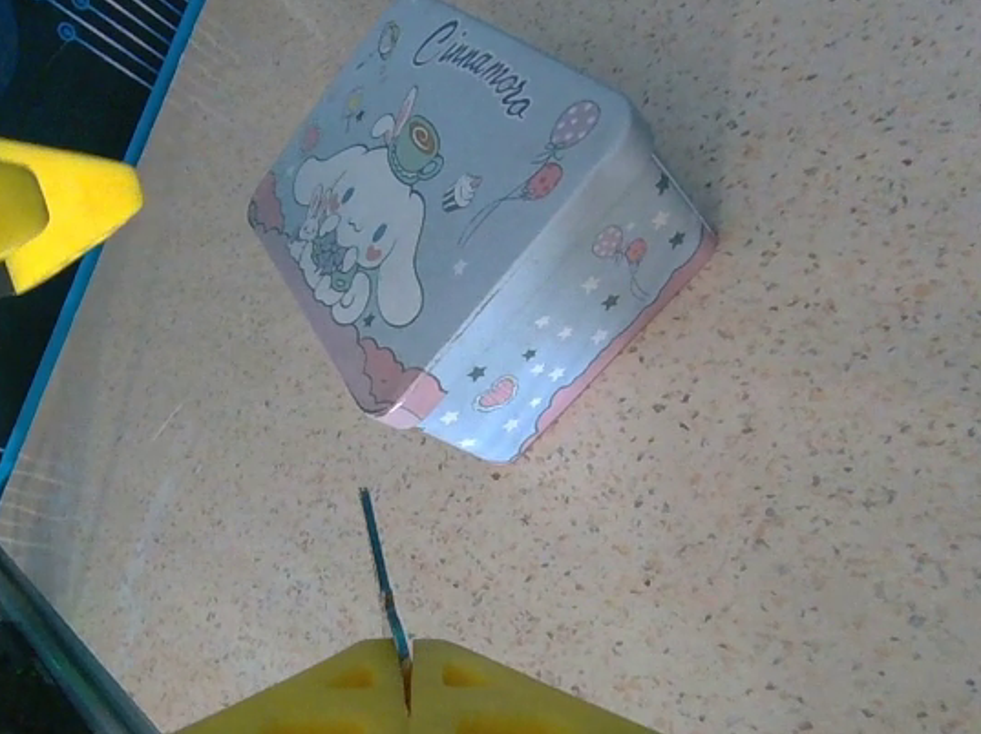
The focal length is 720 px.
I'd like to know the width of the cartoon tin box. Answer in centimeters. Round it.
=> 13 centimeters
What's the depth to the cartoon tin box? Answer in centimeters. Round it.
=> 24 centimeters
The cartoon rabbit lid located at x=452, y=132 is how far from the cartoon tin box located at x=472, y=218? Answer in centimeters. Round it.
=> 4 centimeters
